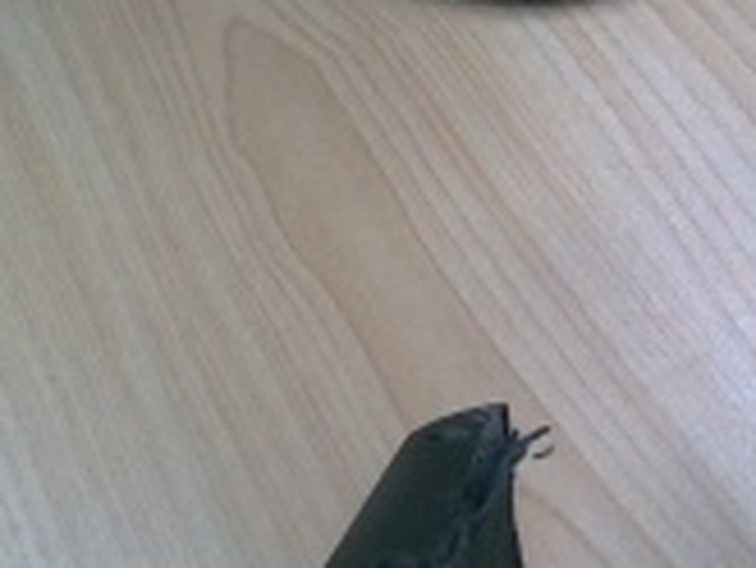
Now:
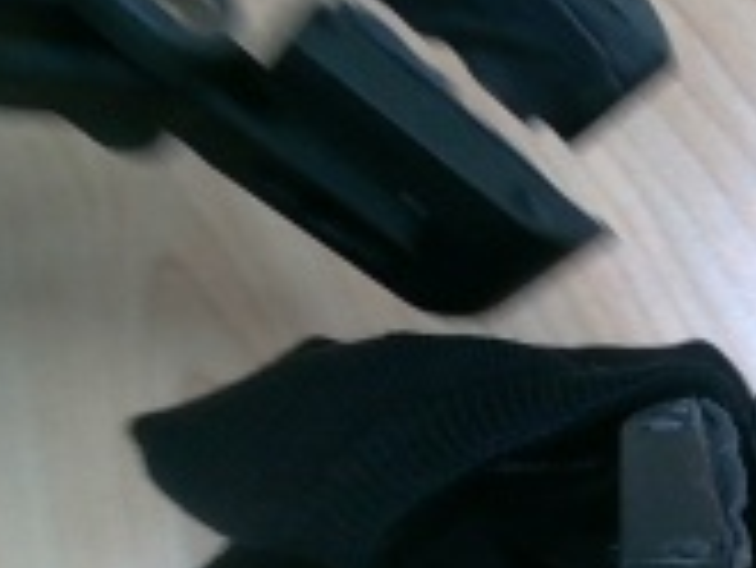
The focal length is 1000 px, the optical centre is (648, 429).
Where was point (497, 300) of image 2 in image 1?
moved
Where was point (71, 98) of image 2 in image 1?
moved
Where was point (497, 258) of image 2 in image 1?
moved
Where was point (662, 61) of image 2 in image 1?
moved
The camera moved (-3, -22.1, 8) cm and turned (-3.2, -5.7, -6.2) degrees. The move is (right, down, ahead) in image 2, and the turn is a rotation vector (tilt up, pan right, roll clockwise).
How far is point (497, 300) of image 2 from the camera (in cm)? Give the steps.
Match in image 1: it moved, so can't triangulate
Depth ≈ 11.4 cm
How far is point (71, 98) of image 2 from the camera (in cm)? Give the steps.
Match in image 1: it moved, so can't triangulate
Depth ≈ 8.8 cm
